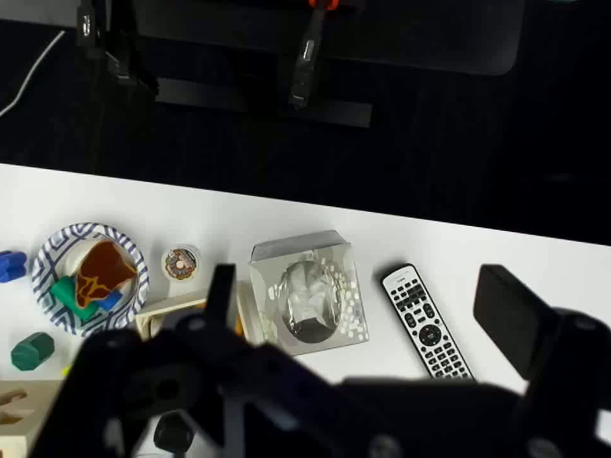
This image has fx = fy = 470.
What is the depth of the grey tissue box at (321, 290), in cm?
51.0
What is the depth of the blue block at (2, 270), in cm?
60.2
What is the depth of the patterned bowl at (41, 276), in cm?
62.1
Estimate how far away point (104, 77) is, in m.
1.365
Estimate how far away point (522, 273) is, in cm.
62.4
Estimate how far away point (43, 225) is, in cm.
61.9
